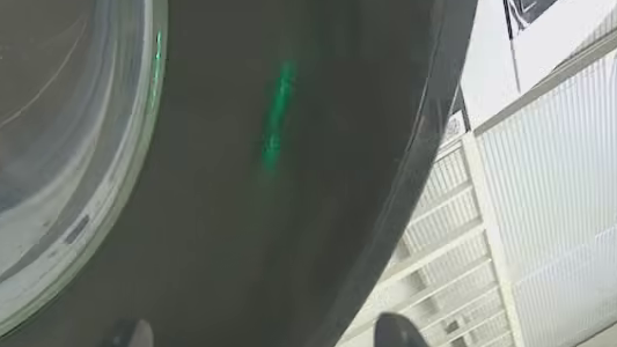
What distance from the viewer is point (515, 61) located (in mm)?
373

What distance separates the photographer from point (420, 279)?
1645 mm

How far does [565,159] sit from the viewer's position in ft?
5.740

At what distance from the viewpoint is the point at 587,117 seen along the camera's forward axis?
1690mm

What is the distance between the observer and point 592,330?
2.393 m
